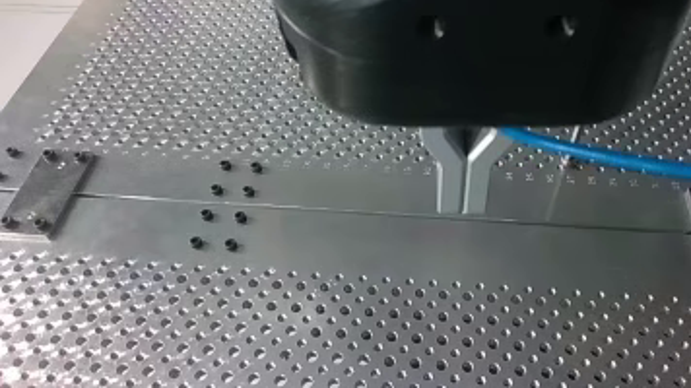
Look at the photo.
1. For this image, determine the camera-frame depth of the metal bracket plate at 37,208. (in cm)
53.5 cm.
